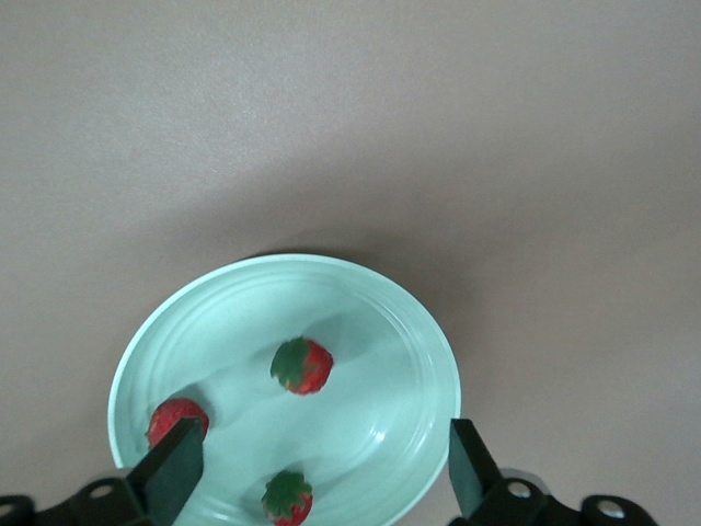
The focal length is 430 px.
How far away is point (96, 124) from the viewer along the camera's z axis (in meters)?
0.211

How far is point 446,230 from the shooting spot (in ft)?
0.825

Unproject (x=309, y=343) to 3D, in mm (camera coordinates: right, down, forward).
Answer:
(-26, 43, 244)

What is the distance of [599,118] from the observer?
0.249 meters

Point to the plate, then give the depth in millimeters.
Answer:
(378, 297), 243 millimeters

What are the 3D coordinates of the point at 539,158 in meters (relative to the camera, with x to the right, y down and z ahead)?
(0.109, -0.065, 0.249)

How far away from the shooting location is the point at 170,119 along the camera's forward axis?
21.6cm

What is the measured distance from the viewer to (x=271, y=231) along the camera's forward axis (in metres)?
0.237

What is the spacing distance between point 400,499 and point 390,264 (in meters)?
0.151

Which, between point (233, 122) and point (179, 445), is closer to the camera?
point (179, 445)

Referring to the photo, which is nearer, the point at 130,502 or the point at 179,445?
the point at 130,502

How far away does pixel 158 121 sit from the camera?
21.5 centimetres

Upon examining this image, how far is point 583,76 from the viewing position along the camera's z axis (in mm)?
241

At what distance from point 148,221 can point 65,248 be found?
46mm

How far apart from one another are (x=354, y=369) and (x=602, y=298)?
0.561ft

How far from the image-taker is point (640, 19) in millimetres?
238

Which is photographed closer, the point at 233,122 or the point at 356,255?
the point at 233,122

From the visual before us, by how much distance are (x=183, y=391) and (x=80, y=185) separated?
0.412ft
